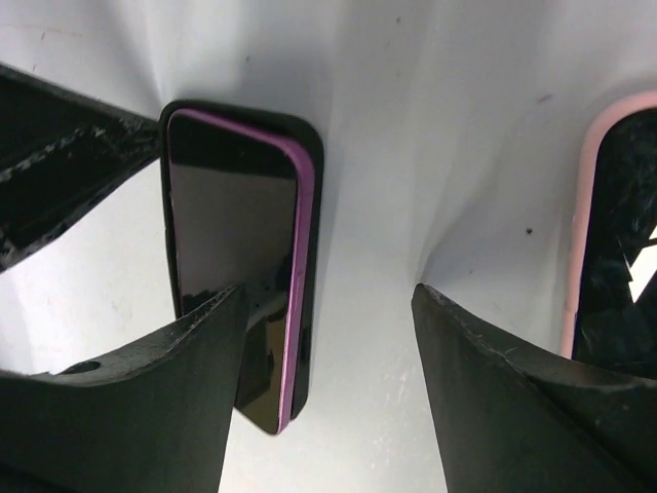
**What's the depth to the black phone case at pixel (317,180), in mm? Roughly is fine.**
157

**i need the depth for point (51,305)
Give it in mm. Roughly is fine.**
296

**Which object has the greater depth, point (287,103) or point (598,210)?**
point (287,103)

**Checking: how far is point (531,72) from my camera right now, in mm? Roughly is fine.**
118

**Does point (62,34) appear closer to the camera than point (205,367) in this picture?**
No.

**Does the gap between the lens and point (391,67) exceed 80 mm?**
Yes.

